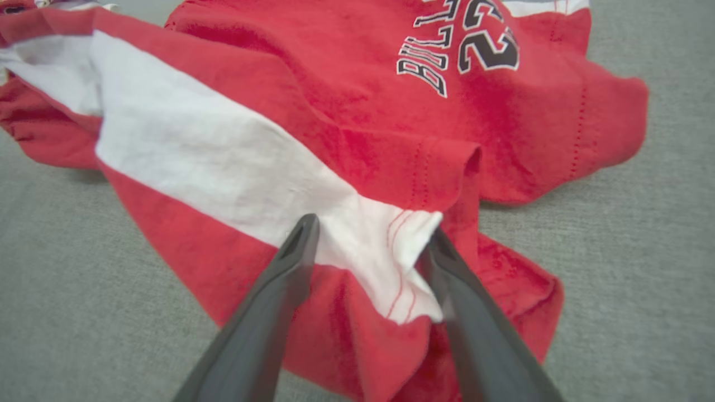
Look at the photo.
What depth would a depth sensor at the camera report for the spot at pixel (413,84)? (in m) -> 0.121 meters
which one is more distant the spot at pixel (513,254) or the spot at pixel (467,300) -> The spot at pixel (513,254)
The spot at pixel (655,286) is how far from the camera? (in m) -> 0.084 meters
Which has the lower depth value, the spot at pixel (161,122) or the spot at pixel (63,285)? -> The spot at pixel (161,122)
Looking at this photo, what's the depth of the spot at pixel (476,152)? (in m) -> 0.096 meters
